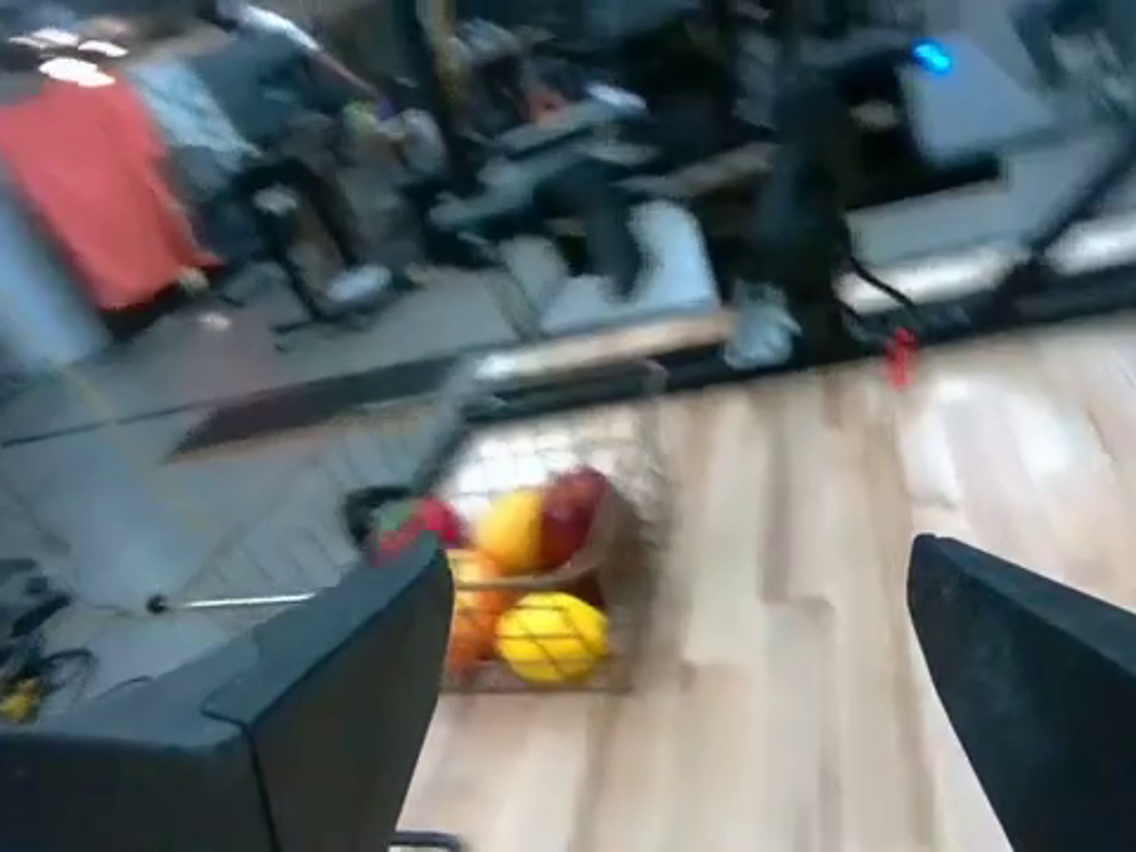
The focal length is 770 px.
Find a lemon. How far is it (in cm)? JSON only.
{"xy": [552, 628], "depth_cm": 46.3}
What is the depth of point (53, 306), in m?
4.977
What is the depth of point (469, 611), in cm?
48.5
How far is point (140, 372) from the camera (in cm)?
502.5
